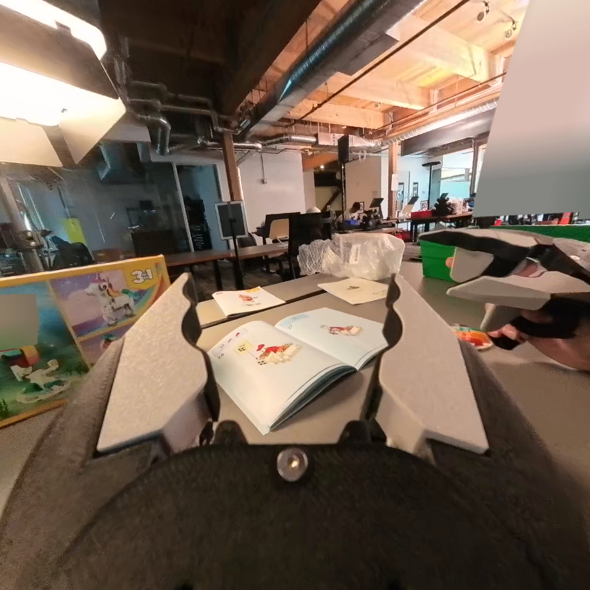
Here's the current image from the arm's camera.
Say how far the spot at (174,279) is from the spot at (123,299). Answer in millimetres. 2762 millimetres
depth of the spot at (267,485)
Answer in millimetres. 47 millimetres
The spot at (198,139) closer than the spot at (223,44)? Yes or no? no
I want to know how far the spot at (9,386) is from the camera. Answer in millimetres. 246 millimetres
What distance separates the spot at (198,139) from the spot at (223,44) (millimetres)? 1589 millimetres
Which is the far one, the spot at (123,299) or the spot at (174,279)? the spot at (174,279)
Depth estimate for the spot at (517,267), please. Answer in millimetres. 248 millimetres
